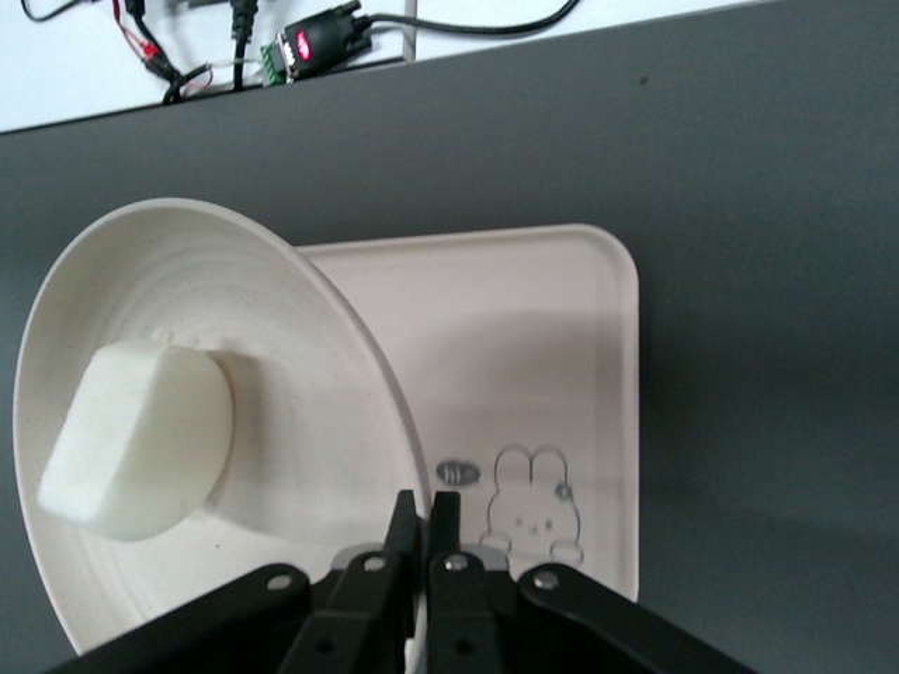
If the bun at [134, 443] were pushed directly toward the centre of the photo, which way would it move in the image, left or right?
Right.

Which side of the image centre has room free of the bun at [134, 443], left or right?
Right.

